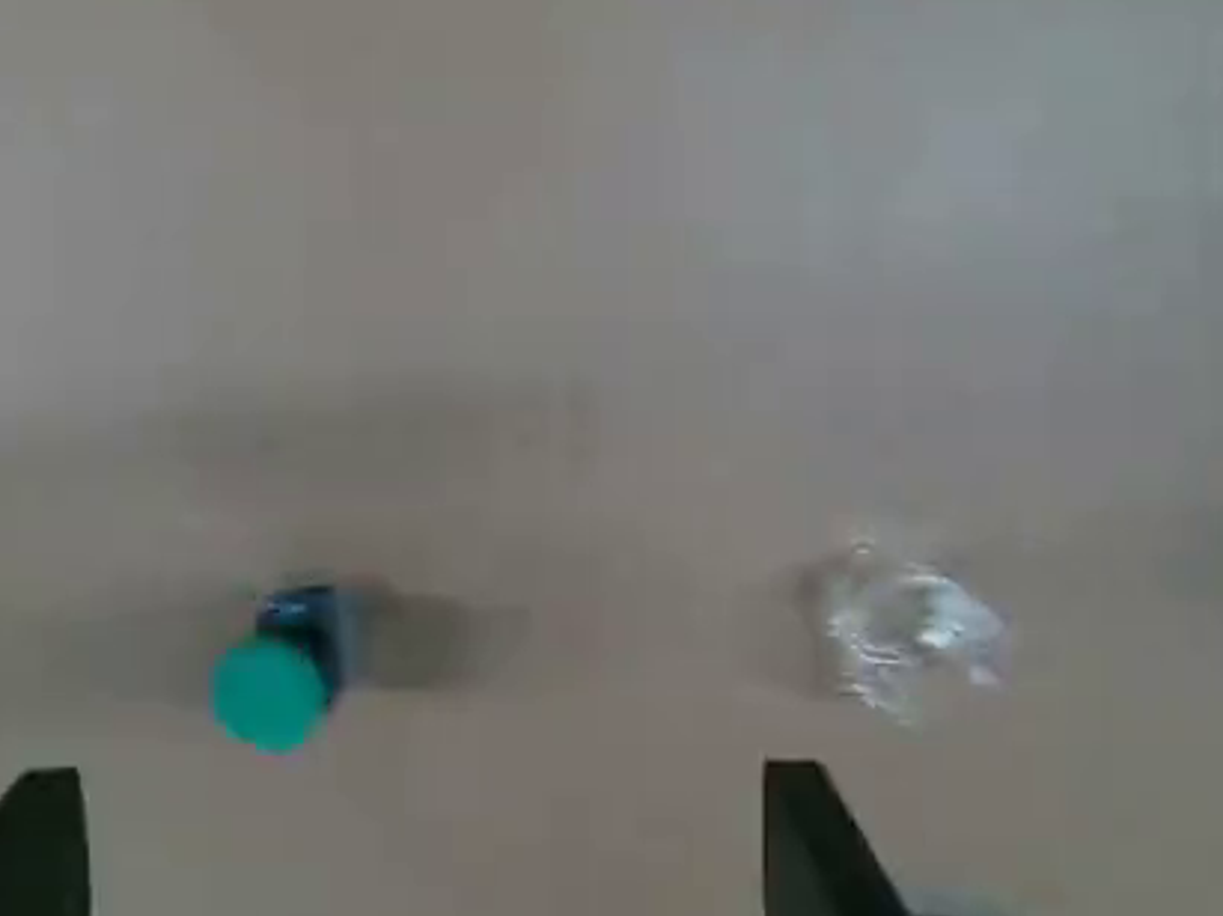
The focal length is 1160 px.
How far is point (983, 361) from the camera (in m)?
0.419
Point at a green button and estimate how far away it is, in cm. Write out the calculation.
Pixel: (266, 691)
Opposite edges: (217, 667), (321, 719)
Apparent span = √((321 − 217)² + (719 − 667)²) = 116 px
True span ≈ 3.8 cm
Distance from the camera = focal length × true span / apparent span = 1160 × 3.8 / 116 = 38.0 cm
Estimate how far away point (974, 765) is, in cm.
43.1
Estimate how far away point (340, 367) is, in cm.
44.2
